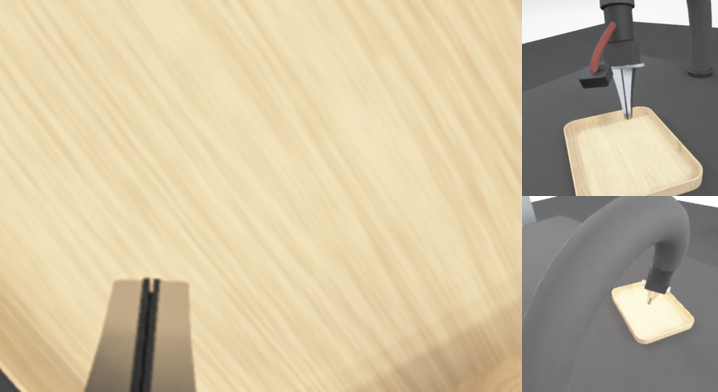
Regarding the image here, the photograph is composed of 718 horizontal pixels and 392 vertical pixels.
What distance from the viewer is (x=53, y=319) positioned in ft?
0.67

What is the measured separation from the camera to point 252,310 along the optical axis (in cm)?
19.6

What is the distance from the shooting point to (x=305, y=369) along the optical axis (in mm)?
204

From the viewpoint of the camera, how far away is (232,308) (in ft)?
0.64

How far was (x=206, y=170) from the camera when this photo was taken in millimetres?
180

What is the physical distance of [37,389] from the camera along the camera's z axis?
0.643 feet
